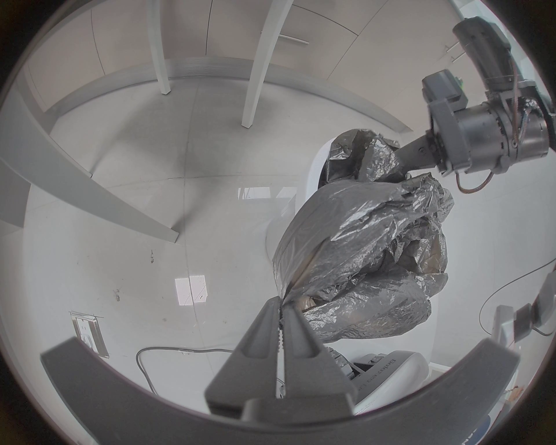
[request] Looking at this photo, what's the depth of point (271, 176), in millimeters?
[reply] 401 mm.
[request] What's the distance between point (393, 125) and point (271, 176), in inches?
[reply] 40.5 in.
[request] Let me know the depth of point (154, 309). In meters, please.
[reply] 0.235 m.
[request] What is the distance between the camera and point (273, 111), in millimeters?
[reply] 462 mm.
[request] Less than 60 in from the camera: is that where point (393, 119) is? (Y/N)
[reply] Y.
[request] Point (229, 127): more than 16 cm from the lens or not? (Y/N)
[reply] Y.
